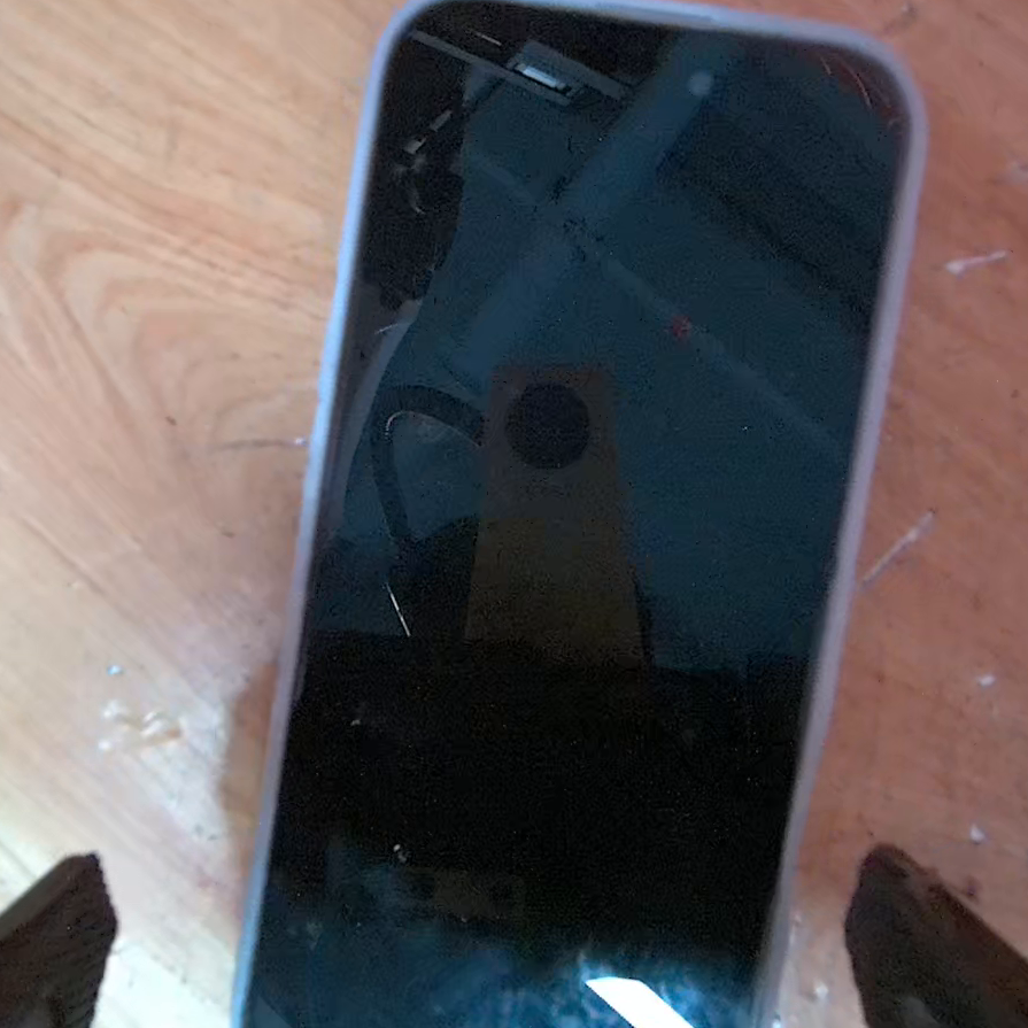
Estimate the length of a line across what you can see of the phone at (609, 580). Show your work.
Real size ≈ 7.4 cm
Edges: (301, 531), (844, 619)
Size in the image = √((844 − 301)² + (619 − 531)²) = 550 px
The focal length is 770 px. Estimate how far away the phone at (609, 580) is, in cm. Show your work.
Distance = focal length × real size ÷ size in the image = 770 × 7.4 ÷ 550 = 10.4 cm
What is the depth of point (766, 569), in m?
0.10
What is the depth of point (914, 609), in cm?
11.2
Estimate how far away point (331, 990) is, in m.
0.11
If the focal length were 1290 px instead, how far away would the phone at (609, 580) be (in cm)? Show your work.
Distance = focal length × real size ÷ size in the image = 1290 × 7.4 ÷ 550 = 17.4 cm
